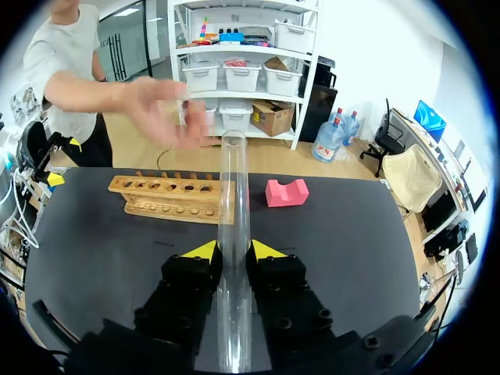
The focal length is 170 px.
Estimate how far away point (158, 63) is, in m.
2.324
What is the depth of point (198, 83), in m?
1.165
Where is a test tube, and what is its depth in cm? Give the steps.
Position in the image: (233, 180)
Edge pixels: (219, 251), (247, 251)
Apparent size = 247 - 219 = 28 px
Real size ≈ 1.8 cm
Distance = focal length × real size / apparent size = 170 × 1.8 / 28 = 10.9 cm
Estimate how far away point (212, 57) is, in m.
1.345
